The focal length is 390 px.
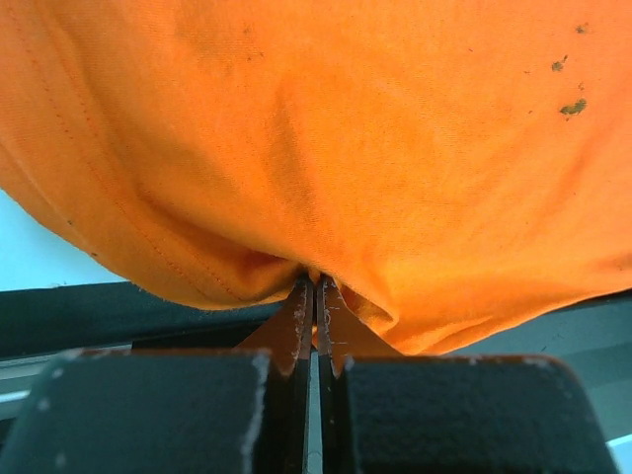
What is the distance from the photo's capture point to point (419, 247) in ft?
0.524

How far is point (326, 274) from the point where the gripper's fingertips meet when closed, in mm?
12

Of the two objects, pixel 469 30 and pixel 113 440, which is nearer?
pixel 113 440

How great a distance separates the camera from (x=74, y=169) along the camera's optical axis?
0.349 feet

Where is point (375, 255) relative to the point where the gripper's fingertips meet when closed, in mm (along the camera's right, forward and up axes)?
(24, 5, 12)

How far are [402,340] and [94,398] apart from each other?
15.8 centimetres

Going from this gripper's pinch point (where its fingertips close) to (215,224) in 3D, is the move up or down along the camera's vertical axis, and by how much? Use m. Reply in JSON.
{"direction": "up", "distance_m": 0.023}

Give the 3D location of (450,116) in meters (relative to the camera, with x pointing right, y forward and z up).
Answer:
(0.049, 0.144, 0.046)

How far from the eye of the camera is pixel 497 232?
0.171 m

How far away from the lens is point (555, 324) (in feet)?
0.696

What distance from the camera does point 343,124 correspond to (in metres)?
0.132

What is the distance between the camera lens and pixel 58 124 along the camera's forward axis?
0.103m

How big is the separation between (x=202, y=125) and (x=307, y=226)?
0.047m

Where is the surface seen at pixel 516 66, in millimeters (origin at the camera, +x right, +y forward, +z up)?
(75, 144, 66)

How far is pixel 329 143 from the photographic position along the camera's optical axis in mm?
132

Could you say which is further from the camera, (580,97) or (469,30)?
(580,97)

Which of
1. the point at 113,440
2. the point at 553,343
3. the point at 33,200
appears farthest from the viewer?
the point at 553,343

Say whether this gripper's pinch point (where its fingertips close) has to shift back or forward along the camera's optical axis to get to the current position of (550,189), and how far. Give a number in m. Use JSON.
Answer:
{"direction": "forward", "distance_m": 0.023}

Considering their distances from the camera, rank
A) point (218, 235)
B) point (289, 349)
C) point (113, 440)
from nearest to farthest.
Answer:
1. point (113, 440)
2. point (289, 349)
3. point (218, 235)

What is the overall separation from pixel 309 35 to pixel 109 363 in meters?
0.111

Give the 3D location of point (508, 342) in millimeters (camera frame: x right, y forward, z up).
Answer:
(101, 206, -55)

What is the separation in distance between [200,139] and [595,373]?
27.0 centimetres

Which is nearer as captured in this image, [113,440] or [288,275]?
[113,440]

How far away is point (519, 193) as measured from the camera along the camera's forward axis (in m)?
0.168

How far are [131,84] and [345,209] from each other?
0.256 ft

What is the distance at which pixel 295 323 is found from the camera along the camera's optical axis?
9.6 centimetres
